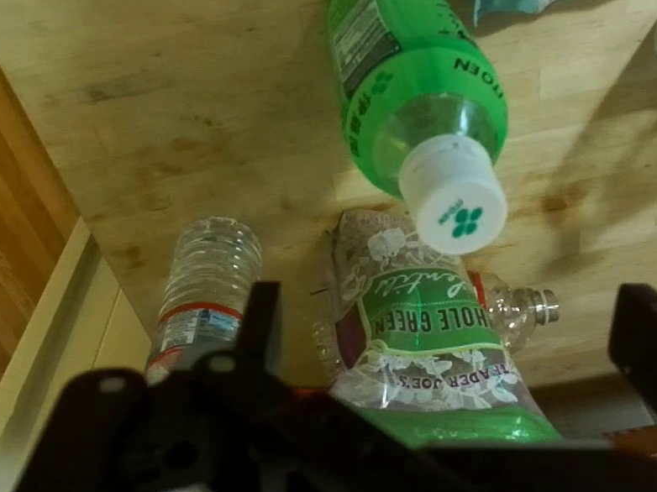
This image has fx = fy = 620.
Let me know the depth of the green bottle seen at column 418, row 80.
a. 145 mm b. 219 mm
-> b.
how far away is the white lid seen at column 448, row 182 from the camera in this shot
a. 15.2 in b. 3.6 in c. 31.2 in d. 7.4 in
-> d.
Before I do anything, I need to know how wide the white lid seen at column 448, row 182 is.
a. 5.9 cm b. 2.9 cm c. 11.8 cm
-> b.
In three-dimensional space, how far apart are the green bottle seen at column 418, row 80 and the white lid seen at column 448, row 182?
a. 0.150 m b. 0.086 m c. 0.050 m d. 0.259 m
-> c.
